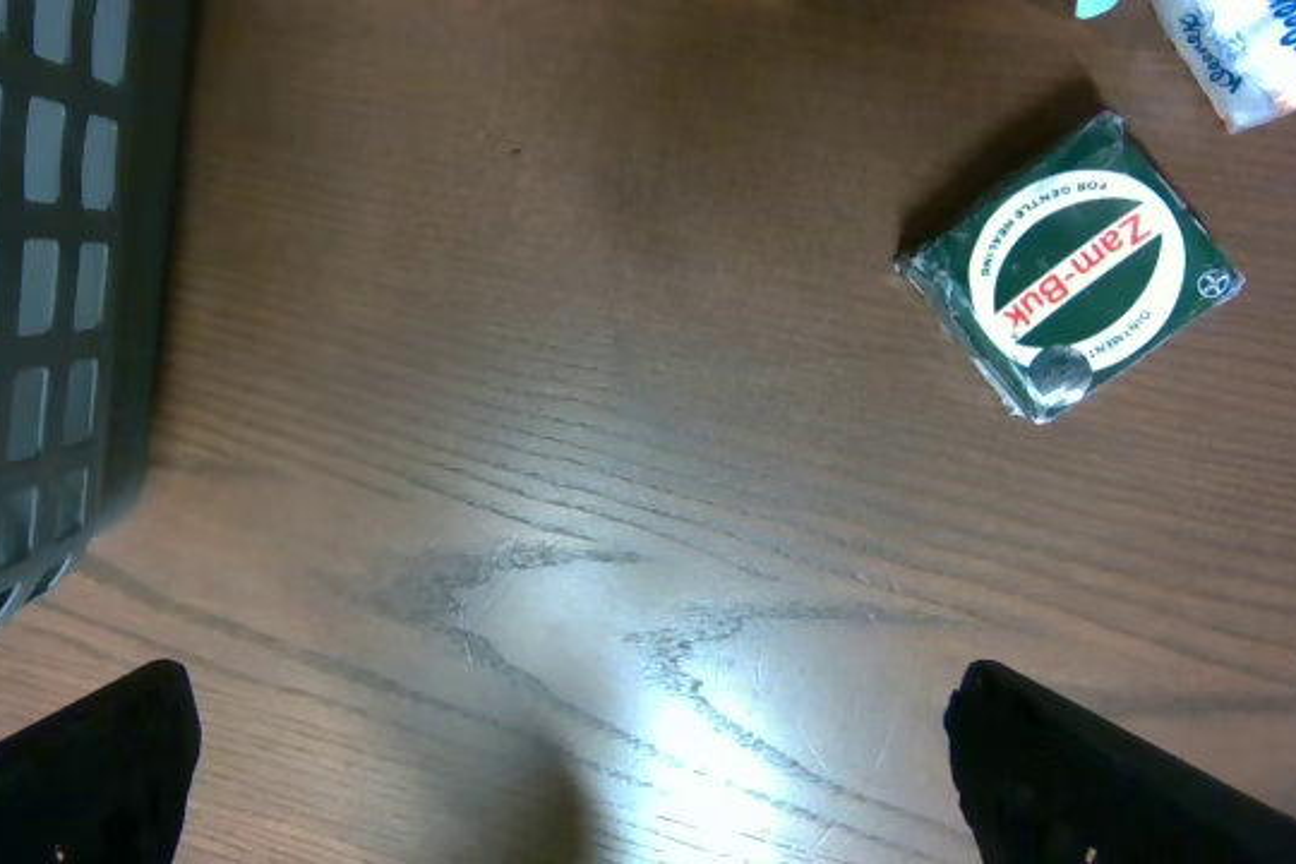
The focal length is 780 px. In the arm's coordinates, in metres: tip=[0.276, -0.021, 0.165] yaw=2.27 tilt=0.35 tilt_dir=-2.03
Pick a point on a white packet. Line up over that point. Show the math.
White packet: pixel (1249, 44)
Spot straight below the gripper: (637, 461)
Error right in the image ≈ 0.158 m
Error up in the image ≈ 0.121 m
Image right, in the arm's axes = (cos(yaw), sin(yaw)) = (cos(2.27), sin(2.27)) = (-0.644, 0.765)
Image up, in the arm's axes = (-sin(yaw), cos(yaw)) = (-0.765, -0.644)
Move = error right × image right + error up × image up = 0.158 × (-0.644, 0.765) + 0.121 × (-0.765, -0.644) = (-0.194, 0.043) m
Target = tip + move = (0.276, -0.021) + (-0.194, 0.043) = (0.082, 0.022) m
Length of the move = √((-0.194)² + 0.043²) = 0.199 m
Lined up to begin with (within 0.02 m)? 0.199 ≥ 0.02, so no
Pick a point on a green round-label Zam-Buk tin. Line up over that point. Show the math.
Green round-label Zam-Buk tin: pixel (1074, 272)
Spot straight below the gripper: (637, 461)
Error right in the image ≈ 0.121 m
Error up in the image ≈ 0.062 m
Image right, in the arm's axes = (cos(yaw), sin(yaw)) = (cos(2.27), sin(2.27)) = (-0.644, 0.765)
Image up, in the arm's axes = (-sin(yaw), cos(yaw)) = (-0.765, -0.644)
Move = error right × image right + error up × image up = 0.121 × (-0.644, 0.765) + 0.062 × (-0.765, -0.644) = (-0.125, 0.053) m
Target = tip + move = (0.276, -0.021) + (-0.125, 0.053) = (0.151, 0.032) m
Length of the move = √((-0.125)² + 0.053²) = 0.136 m
Lined up to begin with (within 0.02 m)? 0.136 ≥ 0.02, so no
